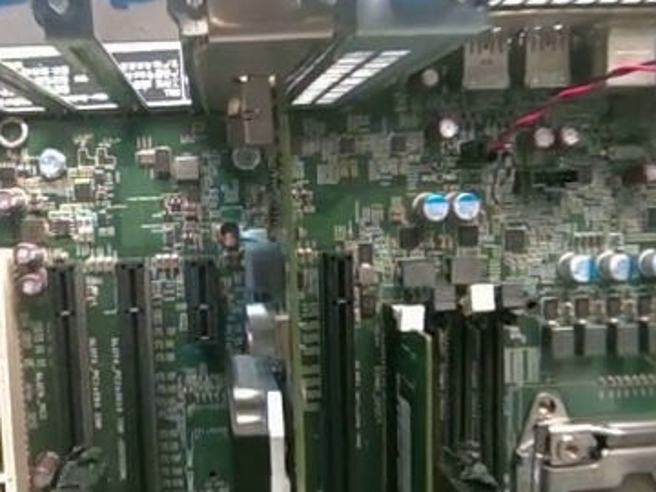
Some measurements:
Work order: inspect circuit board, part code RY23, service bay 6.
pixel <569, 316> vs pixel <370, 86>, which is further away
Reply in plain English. That's pixel <569, 316>.
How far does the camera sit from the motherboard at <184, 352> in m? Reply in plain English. Estimated at 0.218 metres.
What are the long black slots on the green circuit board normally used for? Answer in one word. Expansion
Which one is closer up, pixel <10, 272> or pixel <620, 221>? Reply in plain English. Pixel <10, 272> is the nearer one.
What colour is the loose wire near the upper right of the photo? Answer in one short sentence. The wire is red.
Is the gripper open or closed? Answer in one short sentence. I can't tell, because no gripper fingers can be clearly made out.
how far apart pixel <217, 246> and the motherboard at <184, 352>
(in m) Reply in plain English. It's about 0.034 metres.
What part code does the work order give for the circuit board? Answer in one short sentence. The part code is RY23.
